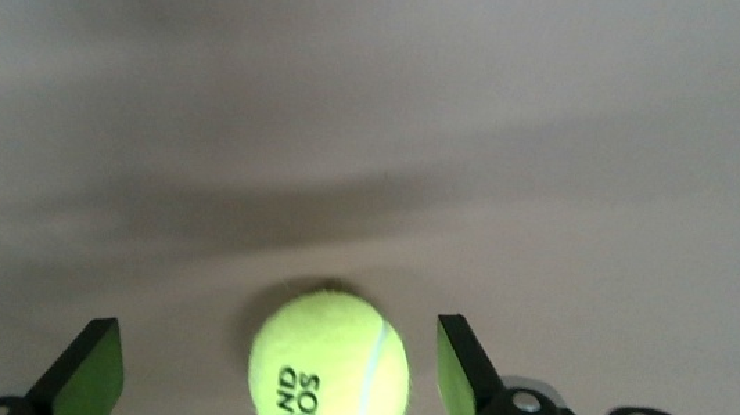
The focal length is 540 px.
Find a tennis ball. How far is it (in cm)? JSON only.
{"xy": [329, 378], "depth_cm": 20.5}
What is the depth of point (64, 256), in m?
0.243
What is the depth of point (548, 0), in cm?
20.7
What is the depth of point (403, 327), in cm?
26.3
